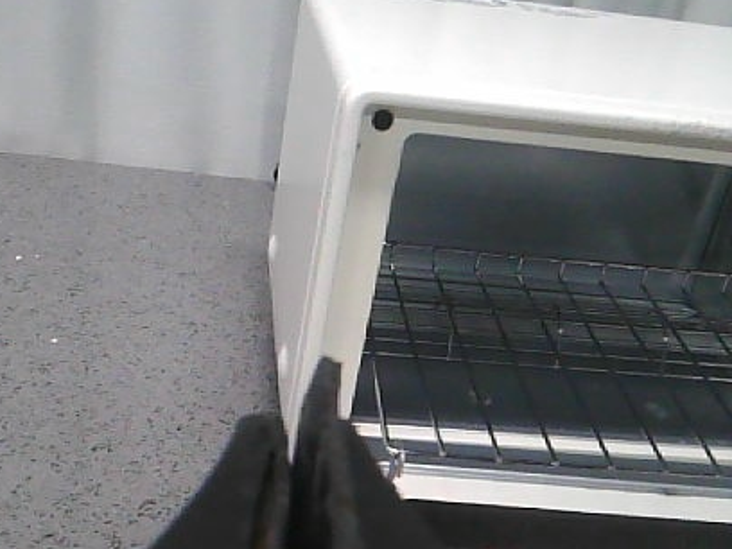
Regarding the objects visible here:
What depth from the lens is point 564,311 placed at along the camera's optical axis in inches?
22.25

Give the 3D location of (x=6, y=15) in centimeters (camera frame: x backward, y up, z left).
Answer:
(-66.1, 19.8, 27.5)

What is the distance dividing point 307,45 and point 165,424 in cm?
20.4

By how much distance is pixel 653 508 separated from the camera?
397mm

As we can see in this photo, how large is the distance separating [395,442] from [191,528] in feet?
1.030

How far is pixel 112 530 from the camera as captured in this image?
374 mm

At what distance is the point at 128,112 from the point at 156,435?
0.362 m

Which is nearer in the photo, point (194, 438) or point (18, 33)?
point (194, 438)

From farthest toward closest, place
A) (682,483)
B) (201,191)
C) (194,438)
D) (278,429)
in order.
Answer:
(201,191), (194,438), (682,483), (278,429)

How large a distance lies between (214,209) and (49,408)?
10.82 inches

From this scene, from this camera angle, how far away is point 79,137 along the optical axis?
0.713 meters

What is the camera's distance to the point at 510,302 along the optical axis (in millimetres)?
555

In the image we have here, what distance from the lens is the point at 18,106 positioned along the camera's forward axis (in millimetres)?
694

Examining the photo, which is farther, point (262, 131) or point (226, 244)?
point (262, 131)

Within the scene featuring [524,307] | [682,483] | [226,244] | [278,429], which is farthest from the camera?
[226,244]

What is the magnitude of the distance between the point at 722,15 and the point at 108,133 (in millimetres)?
515

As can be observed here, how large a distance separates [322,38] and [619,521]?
26.8 centimetres

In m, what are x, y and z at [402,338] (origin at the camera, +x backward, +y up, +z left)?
(-0.496, -0.036, -0.021)

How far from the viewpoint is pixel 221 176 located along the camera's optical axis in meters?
0.742

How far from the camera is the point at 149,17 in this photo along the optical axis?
2.235ft

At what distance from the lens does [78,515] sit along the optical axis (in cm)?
37.7

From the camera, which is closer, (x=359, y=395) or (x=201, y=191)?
(x=359, y=395)

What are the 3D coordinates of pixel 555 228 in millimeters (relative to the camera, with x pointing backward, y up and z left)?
(-566, 29, -119)
